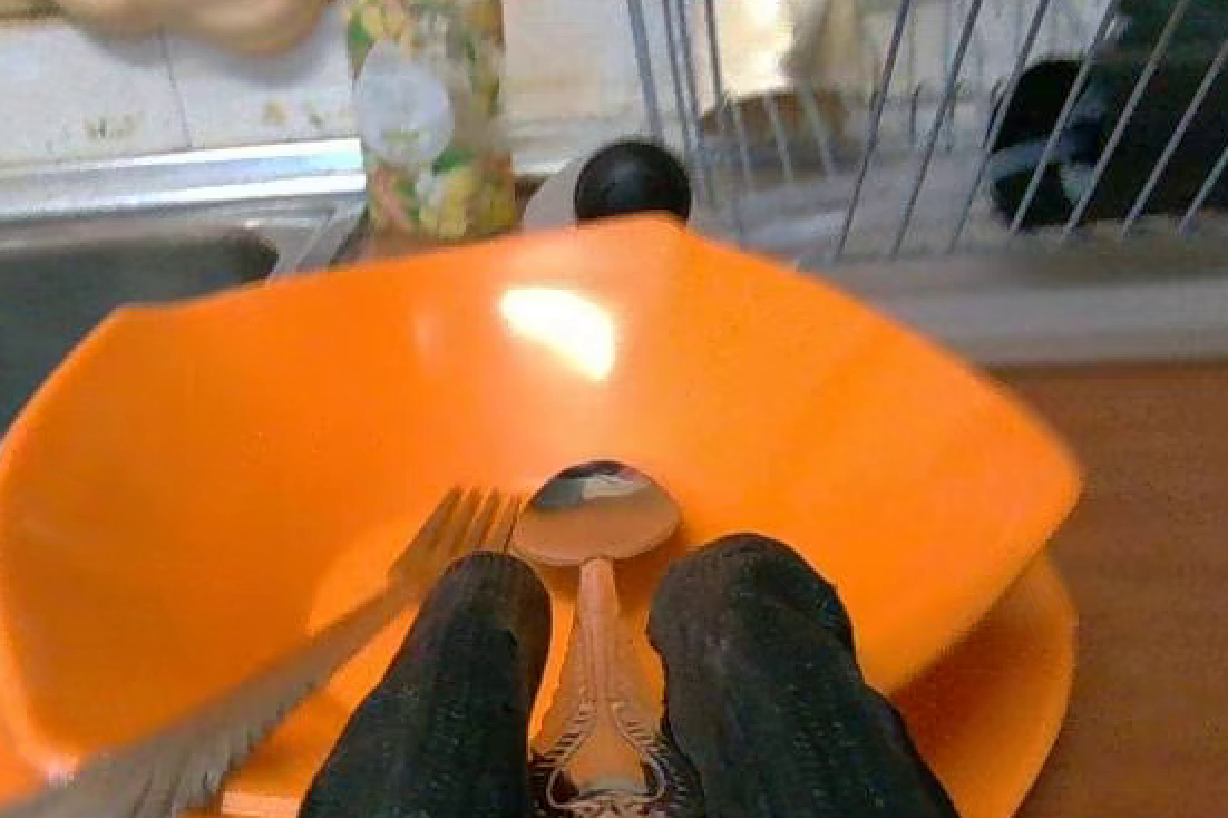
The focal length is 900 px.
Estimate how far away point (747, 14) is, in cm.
42.4
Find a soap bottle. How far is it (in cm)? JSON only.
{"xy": [424, 25], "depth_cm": 43.2}
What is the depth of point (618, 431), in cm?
24.3
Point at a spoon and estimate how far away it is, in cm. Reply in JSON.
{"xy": [611, 787], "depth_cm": 8.0}
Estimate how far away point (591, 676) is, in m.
0.102
